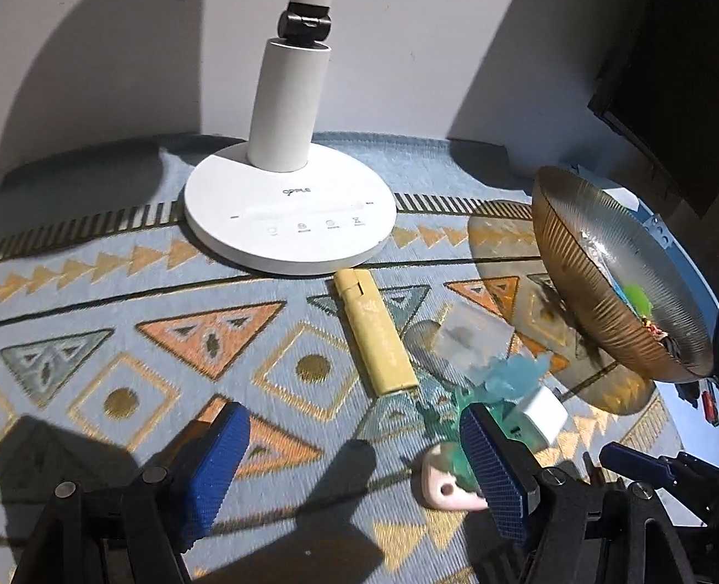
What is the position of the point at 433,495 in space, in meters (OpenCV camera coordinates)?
(0.034, 0.091, 0.131)

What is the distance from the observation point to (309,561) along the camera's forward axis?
10.5cm

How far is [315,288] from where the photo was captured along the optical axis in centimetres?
20.1

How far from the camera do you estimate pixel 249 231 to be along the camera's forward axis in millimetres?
194

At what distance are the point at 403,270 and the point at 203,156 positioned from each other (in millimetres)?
201

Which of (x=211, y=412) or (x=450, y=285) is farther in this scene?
(x=450, y=285)

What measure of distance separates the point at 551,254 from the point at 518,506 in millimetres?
215

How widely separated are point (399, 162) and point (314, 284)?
200 millimetres

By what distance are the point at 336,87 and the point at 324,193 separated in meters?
0.128

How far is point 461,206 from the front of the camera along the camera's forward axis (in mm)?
320

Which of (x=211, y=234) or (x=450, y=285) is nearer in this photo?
(x=211, y=234)

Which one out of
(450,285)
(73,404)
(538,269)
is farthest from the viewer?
(538,269)

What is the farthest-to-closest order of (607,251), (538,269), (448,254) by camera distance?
(607,251) > (538,269) > (448,254)

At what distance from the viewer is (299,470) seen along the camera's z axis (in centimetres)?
13.1

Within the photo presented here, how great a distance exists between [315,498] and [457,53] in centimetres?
38.7

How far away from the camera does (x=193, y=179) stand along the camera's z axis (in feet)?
0.698

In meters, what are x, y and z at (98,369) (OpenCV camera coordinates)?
(-0.130, 0.036, 0.129)

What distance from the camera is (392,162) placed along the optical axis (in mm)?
332

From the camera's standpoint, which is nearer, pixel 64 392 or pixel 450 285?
pixel 64 392

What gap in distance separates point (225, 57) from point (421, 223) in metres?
0.222

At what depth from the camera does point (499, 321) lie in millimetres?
228

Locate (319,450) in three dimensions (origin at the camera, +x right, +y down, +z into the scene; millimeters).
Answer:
(-18, 71, 140)

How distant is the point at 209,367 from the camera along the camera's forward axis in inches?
5.92
